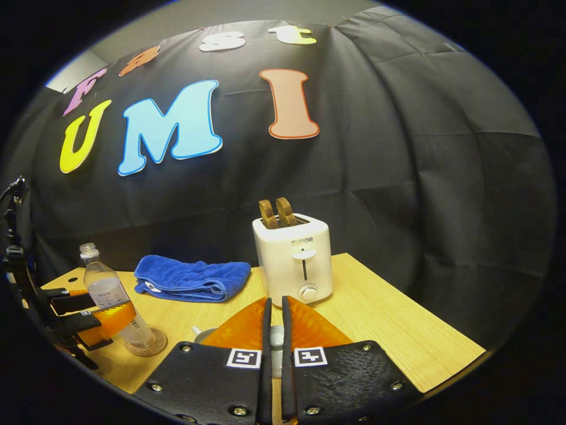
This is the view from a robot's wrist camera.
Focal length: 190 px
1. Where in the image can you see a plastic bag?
I can't tell, because I don't see any plastic bag.
2. Locate the tabletop with one point.
(385, 330)
3. How far from the camera would you say pixel (239, 336) is?
0.072 m, roughly.
